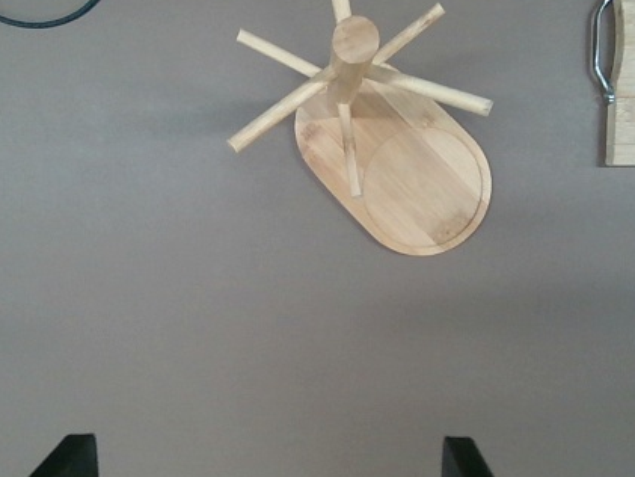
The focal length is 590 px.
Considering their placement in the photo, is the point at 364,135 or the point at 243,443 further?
the point at 243,443

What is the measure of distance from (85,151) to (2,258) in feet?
0.475

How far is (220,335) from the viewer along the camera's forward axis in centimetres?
61.2

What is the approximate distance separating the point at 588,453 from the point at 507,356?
0.462 feet

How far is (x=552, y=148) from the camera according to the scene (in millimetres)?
594

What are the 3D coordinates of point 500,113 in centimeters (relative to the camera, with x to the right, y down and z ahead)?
(18.3, -12.5, 59.1)

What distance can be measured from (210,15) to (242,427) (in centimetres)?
42.7

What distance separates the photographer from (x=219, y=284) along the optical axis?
607 mm

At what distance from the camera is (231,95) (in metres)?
0.589

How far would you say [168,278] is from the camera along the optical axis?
60.6 centimetres

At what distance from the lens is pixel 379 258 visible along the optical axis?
605 mm

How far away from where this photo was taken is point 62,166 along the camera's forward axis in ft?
1.954

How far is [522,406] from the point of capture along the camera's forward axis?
61.9cm

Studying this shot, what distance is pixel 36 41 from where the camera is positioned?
0.584m

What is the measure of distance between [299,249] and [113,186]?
0.201 m

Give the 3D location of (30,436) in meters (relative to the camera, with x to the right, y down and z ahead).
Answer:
(-0.312, 0.216, 0.623)

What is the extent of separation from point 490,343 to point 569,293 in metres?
0.096

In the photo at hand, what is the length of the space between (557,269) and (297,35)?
35.5cm

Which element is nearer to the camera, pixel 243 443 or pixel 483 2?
pixel 483 2

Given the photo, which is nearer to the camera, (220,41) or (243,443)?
(220,41)

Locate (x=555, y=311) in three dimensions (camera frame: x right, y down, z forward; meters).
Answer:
(0.248, 0.076, 0.610)
